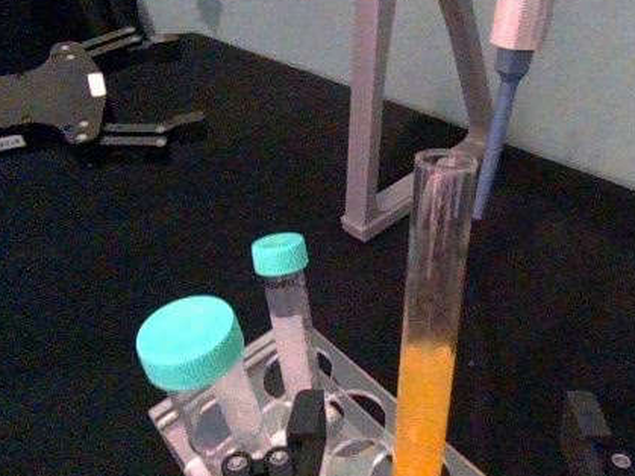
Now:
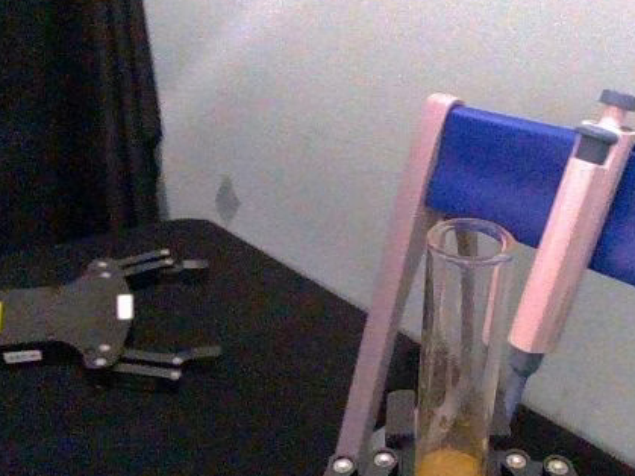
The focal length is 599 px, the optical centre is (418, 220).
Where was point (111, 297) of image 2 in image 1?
[81, 77]
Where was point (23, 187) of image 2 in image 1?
out of view
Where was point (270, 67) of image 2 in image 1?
out of view
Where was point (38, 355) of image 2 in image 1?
[21, 141]
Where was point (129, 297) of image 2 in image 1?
[100, 75]
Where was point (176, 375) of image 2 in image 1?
[162, 142]
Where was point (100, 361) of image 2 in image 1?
[82, 136]
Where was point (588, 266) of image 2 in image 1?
out of view
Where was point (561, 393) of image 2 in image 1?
[571, 135]
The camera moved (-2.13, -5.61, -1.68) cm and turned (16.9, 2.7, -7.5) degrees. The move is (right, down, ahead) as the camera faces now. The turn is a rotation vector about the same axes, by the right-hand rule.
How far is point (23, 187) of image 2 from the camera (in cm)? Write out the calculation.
Match in image 1: out of view, so can't triangulate
Depth by eye: about 89.7 cm
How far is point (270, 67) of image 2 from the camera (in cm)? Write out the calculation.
Match in image 1: out of view, so can't triangulate
Depth by eye: about 70.8 cm
